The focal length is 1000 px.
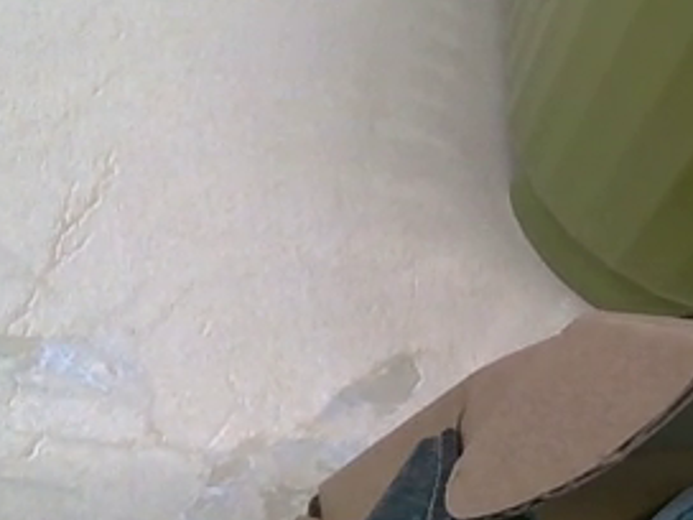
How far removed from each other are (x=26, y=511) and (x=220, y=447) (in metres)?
0.045

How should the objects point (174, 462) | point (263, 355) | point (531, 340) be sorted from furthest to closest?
point (531, 340) → point (263, 355) → point (174, 462)

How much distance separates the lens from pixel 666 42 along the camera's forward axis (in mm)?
221

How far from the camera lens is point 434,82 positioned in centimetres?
34.3

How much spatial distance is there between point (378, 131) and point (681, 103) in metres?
0.119

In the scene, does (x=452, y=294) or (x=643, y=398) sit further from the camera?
(x=452, y=294)

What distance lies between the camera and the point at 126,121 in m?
0.305

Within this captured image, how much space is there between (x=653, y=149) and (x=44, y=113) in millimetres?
171

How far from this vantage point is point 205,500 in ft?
0.798

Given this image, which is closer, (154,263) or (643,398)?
(643,398)

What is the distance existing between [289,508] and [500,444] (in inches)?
5.47

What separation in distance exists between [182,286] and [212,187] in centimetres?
3.5

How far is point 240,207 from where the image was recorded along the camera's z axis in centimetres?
29.5

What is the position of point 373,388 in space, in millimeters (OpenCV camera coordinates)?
(8, 35, 270)

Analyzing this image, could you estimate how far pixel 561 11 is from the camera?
260mm

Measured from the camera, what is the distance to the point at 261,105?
12.58 inches

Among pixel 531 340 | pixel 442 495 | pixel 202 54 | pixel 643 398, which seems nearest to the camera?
pixel 643 398

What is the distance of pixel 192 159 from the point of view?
30.2cm

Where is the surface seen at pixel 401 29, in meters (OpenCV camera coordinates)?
(0.020, -0.081, 0.355)

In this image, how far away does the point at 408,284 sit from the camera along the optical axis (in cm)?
29.2

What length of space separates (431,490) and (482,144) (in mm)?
222

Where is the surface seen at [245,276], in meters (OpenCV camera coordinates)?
(-0.027, 0.005, 0.282)

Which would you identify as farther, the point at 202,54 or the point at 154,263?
the point at 202,54
